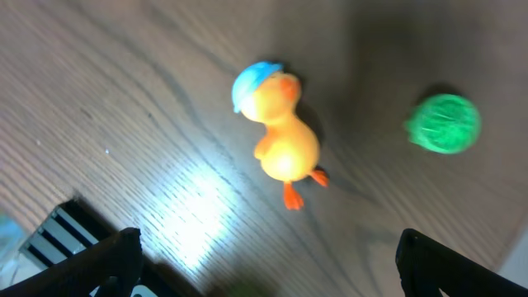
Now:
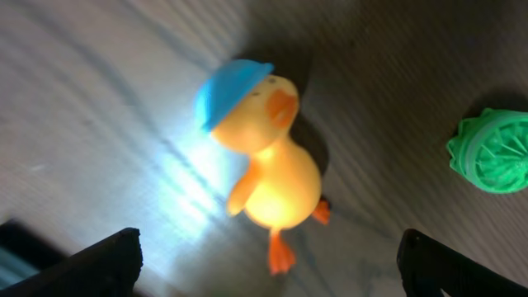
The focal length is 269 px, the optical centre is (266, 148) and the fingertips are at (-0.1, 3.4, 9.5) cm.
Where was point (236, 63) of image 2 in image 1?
[258, 63]
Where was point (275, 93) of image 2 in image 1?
[285, 77]
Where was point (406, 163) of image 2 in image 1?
[379, 140]
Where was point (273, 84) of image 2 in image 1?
[284, 74]
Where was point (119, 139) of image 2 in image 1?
[171, 127]
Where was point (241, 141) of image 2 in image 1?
[261, 110]
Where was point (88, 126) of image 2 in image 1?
[150, 118]
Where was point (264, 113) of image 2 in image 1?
[278, 87]
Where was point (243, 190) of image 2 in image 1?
[263, 148]
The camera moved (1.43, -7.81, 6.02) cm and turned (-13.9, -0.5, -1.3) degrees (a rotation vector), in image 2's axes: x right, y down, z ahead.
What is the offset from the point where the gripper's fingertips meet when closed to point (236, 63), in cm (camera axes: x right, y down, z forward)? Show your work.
Same point in image 1: (258, 63)
Lens distortion: small
Corrected for the turn = (258, 63) rotated by (13.9, 0.5, 1.3) degrees = (263, -17)
Shift in y = -17 - 63 = -80 px
Pixels from centre = -17 - 148 = -165 px
Depth = (focal length × move down - pixels from centre × move ahead) / shift = (269 × (-7.81) - (-165) × 6.02) / (-80) = (-2100.89 - (-993.3)) / (-80) = -1107.59 / (-80) = 13.8 cm
Right of the camera = (x - centre x) × depth / focal length = (236 - 266) × 13.8 / 269 = -1.5 cm
Down from the camera = (y - centre y) × depth / focal length = (63 - 148) × 13.8 / 269 = -4.4 cm
Offset = (right, down, depth) - fingertips = (-1.5, -4.4, 13.8) - (-0.1, 3.4, 9.5) = (-1.4, -7.8, 4.3) cm
Is that point where the fingertips would close? no
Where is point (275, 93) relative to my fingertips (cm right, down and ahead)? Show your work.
Same point in image 1: (285, 77)
Lens distortion: small
Corrected for the turn = (285, 77) rotated by (13.9, 0.5, 1.3) degrees = (292, 1)
Shift in y = 1 - 93 = -92 px
Pixels from centre = 1 - 148 = -147 px
Depth = (focal length × move down - pixels from centre × move ahead) / shift = (269 × (-7.81) - (-147) × 6.02) / (-92) = (-2100.89 - (-884.94)) / (-92) = -1215.95 / (-92) = 13.2 cm
Right of the camera = (x - centre x) × depth / focal length = (275 - 266) × 13.2 / 269 = 0.4 cm
Down from the camera = (y - centre y) × depth / focal length = (93 - 148) × 13.2 / 269 = -2.7 cm
Offset = (right, down, depth) - fingertips = (0.4, -2.7, 13.2) - (-0.1, 3.4, 9.5) = (0.5, -6.1, 3.7) cm
Is that point where the fingertips would close? no
